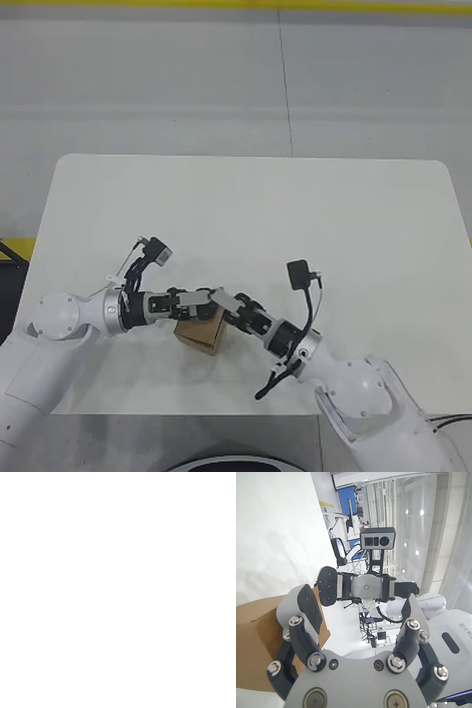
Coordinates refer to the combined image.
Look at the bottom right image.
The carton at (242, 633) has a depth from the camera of 0.07 m.
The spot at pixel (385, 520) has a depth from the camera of 5.74 m.
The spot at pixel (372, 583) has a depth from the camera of 0.19 m.
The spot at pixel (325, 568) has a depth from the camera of 0.15 m.
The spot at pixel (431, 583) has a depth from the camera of 5.58 m.
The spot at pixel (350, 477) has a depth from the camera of 3.85 m.
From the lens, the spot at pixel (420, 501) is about 4.26 m away.
